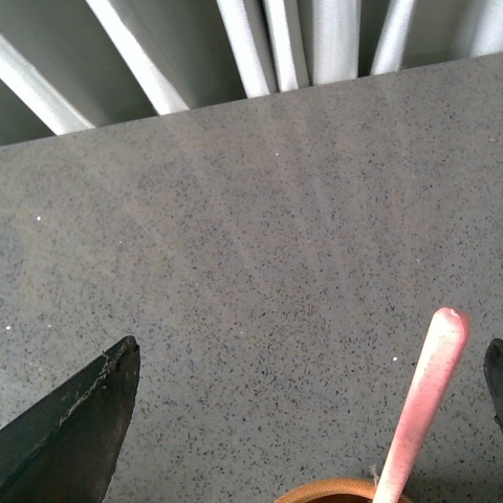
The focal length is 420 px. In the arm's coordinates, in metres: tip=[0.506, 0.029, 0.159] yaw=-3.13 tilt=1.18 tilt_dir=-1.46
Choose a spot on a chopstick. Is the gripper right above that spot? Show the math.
Chopstick: pixel (420, 403)
Where the gripper would land: (360, 479)
Error right in the picture ≈ 0.024 m
Error up in the picture ≈ -0.012 m (as if seen from straight overhead; perspective puts the point's pixel above the landing spot)
Picture right, in the arm's axes = (cos(yaw), sin(yaw)) = (cos(-3.13), sin(-3.13)) = (-1.000, -0.012)
Picture up, in the arm's axes = (-sin(yaw), cos(yaw)) = (0.012, -1.000)
Move = error right * picture right + error up * picture up = 0.024 * (-1.000, -0.012) + (-0.012) * (0.012, -1.000) = (-0.024, 0.012) m
Goal = tip + move = (0.506, 0.029) + (-0.024, 0.012) = (0.482, 0.041) m
Length of the move = sqrt((-0.024)^2 + 0.012^2) = 0.027 m
Lined up (within 0.02 m)? 0.027 >= 0.02, so no
